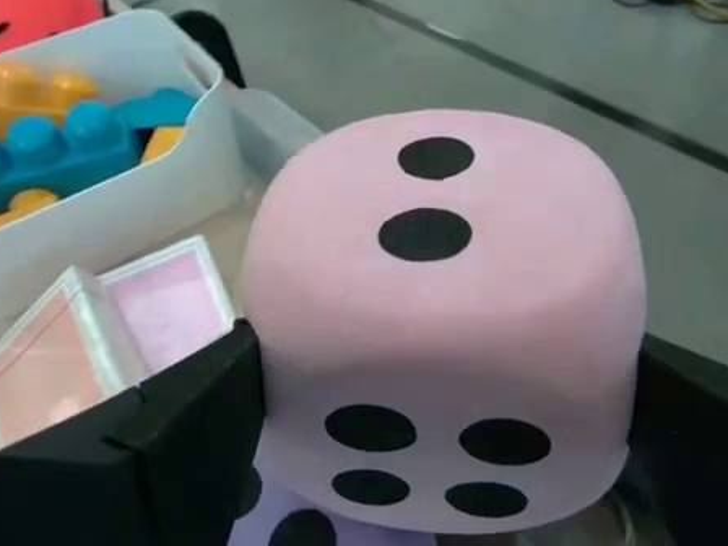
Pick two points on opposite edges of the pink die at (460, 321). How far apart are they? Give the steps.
Real span ~ 6.8 cm
Edges: (252, 321), (642, 321)
Span in the image = 642 - 252 = 390 px
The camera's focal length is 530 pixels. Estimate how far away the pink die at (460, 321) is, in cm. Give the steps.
Distance from the camera = focal length * real span / span in the image = 530 * 6.8 / 390 = 9.2 cm
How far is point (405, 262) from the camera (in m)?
0.088
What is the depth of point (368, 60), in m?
1.552
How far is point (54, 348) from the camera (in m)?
0.203
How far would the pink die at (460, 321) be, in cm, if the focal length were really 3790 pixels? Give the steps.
Distance from the camera = focal length * real span / span in the image = 3790 * 6.8 / 390 = 66.1 cm
